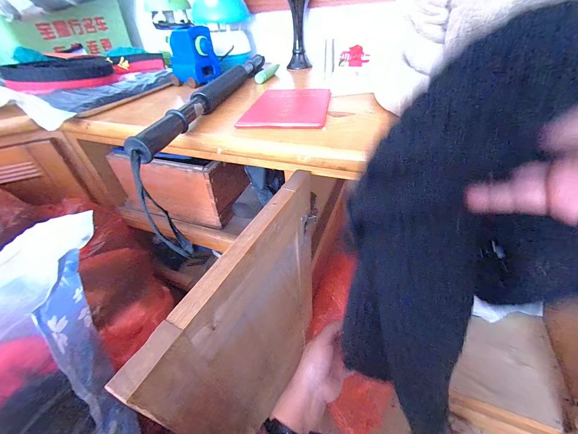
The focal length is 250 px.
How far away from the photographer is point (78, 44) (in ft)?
1.907

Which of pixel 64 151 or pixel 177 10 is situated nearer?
pixel 64 151

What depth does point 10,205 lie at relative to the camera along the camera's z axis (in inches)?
18.35

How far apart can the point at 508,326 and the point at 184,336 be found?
0.892 m

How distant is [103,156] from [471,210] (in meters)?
0.657

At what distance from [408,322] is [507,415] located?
2.356ft

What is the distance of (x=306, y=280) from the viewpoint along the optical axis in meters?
0.532

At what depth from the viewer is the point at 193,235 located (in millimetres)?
555

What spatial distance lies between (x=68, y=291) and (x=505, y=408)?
3.245 ft

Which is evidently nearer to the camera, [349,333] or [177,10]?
[349,333]

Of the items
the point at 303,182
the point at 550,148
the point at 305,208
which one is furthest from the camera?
the point at 305,208

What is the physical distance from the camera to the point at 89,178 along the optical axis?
568 millimetres

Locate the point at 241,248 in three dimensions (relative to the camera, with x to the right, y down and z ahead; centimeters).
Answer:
(-4.9, 3.3, 25.5)

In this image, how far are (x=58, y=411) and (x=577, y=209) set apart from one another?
518 mm

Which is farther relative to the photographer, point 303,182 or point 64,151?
point 64,151

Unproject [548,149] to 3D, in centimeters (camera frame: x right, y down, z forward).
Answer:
(12.6, -3.3, 12.1)

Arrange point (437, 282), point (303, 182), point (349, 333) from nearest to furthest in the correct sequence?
1. point (437, 282)
2. point (349, 333)
3. point (303, 182)

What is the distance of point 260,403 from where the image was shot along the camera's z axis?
0.405 meters

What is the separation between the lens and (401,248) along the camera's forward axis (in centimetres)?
22.5

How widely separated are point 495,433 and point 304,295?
0.623m

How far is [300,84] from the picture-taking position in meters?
0.678

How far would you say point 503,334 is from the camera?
70.3cm

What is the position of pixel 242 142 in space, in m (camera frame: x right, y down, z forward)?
(-0.064, -0.104, 0.348)
